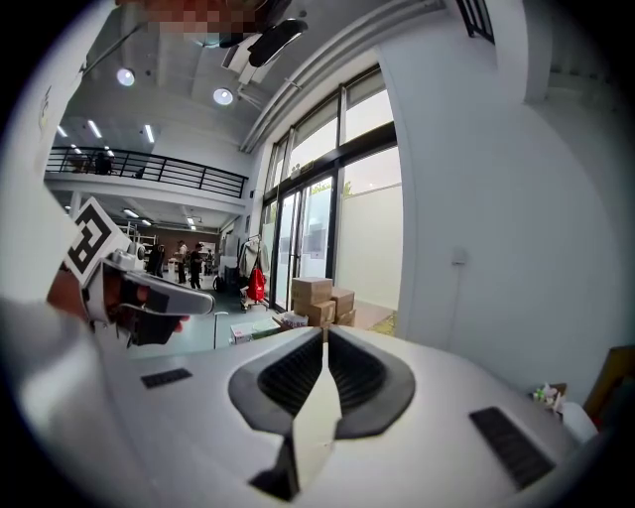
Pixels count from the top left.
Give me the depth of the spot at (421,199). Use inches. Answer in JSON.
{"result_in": 35.6}
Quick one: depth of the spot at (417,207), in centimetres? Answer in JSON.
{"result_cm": 92.4}
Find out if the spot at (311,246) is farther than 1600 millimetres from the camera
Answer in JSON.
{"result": true}
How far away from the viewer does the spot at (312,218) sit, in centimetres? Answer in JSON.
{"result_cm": 226.6}
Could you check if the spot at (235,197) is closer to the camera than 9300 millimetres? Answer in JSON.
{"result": true}
